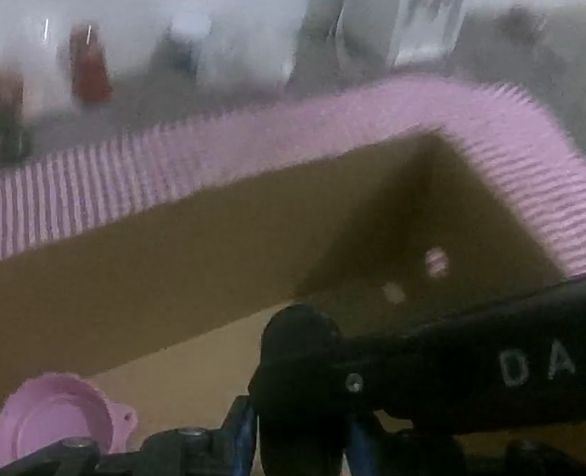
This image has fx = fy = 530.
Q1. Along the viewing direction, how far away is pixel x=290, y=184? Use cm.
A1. I'd say 24.3 centimeters.

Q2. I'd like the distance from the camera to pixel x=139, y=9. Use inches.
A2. Estimated at 44.9 inches.

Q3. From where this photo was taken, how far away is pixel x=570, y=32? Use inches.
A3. Close to 64.1 inches.

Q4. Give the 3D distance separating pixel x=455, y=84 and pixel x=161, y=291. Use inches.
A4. Estimated: 12.9 inches.

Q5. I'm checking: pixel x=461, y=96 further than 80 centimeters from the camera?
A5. No

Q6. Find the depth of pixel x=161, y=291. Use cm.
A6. About 24.9 centimeters.

